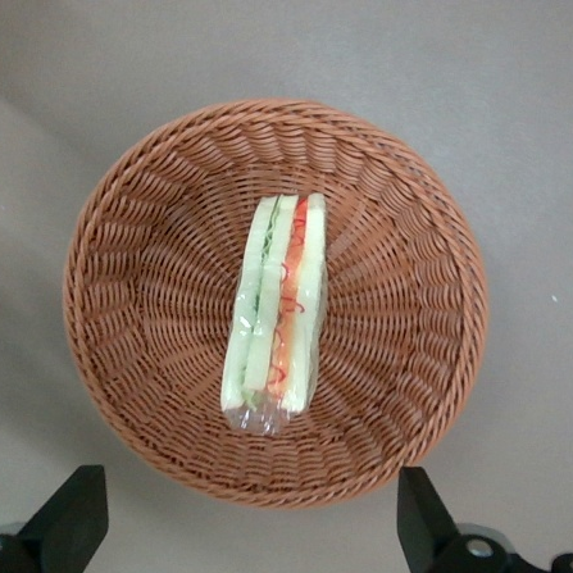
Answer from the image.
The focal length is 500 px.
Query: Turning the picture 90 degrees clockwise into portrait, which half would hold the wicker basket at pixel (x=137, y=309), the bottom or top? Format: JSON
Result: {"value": "top"}
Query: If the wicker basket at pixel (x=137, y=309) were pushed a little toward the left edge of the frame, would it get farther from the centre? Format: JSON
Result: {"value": "yes"}
